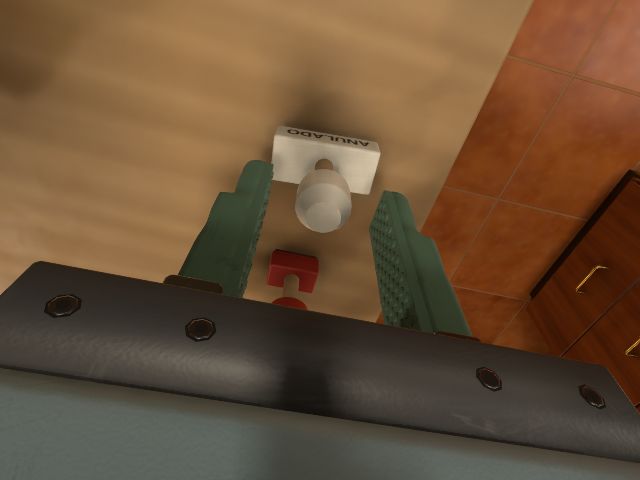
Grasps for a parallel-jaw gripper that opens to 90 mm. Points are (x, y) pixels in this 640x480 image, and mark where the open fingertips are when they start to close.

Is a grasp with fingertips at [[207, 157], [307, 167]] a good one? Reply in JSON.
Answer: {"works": false, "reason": "finger_hits_object"}

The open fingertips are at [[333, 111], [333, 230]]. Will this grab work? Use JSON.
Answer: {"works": true}

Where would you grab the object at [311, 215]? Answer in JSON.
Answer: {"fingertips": [[275, 174], [372, 179]]}

